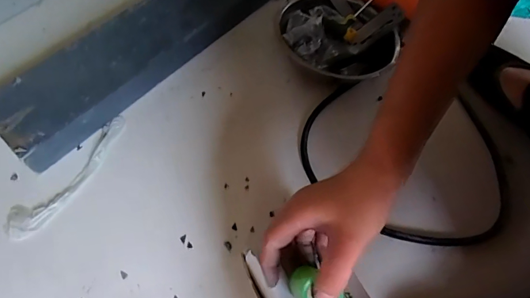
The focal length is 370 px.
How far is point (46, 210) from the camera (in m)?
0.452
